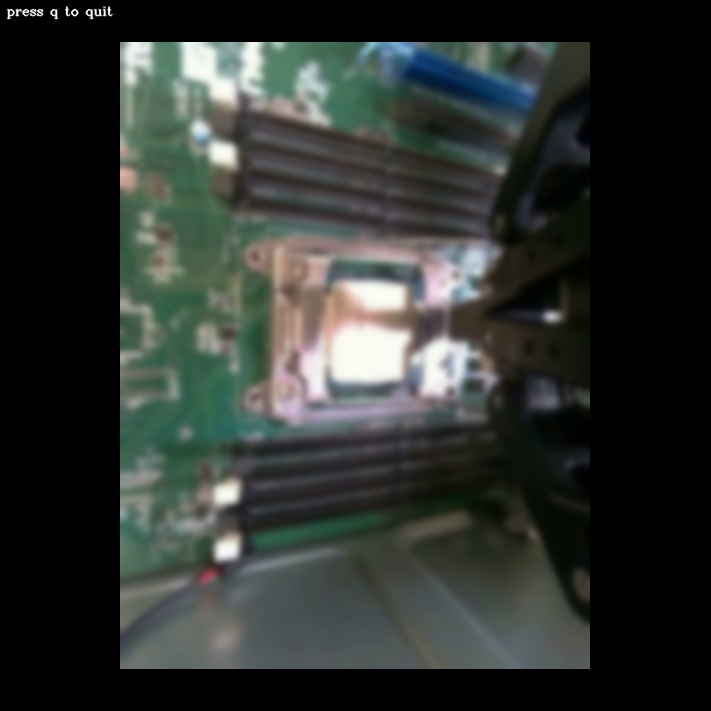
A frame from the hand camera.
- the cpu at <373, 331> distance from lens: 16 centimetres.
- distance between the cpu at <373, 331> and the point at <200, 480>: 9 centimetres.
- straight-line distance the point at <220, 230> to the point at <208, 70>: 6 centimetres.
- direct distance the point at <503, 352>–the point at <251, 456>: 9 centimetres.
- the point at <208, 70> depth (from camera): 14 centimetres.
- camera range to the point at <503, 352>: 10 centimetres.
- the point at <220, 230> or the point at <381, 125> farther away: The point at <381, 125>.
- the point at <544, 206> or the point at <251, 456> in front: The point at <544, 206>.
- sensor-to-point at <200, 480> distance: 15 centimetres.
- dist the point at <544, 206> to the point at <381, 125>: 10 centimetres.
